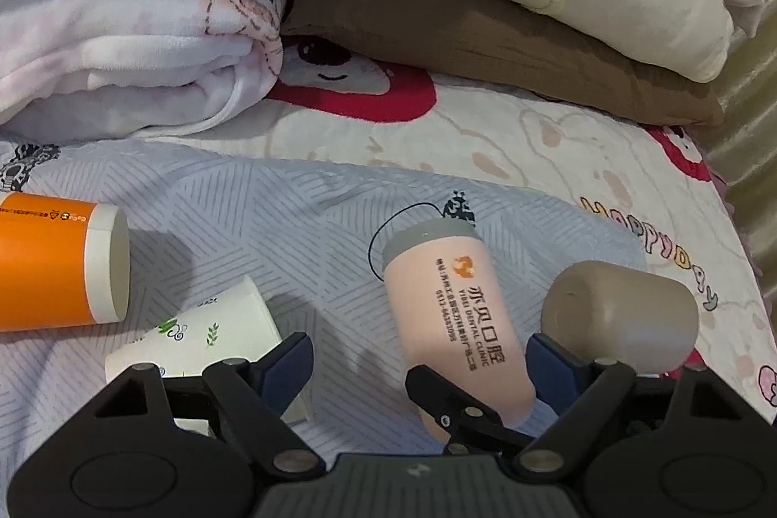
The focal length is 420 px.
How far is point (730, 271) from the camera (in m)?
0.48
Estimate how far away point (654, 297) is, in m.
0.24
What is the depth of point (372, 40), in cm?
34.7
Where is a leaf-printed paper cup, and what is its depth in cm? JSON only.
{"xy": [197, 338], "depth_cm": 14.8}
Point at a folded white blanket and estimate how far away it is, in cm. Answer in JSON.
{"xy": [112, 29], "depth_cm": 17.2}
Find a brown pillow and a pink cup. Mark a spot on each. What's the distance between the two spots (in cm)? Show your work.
Brown pillow: pixel (467, 35), depth ≈ 36.3 cm
Pink cup: pixel (456, 322), depth ≈ 19.7 cm
Difference across the image ≈ 23.7 cm
Depth difference = 36.3 − 19.7 = 16.6 cm
Total distance = √(difference across the image² + depth difference²) = √(23.7² + 16.6²) = 28.9 cm
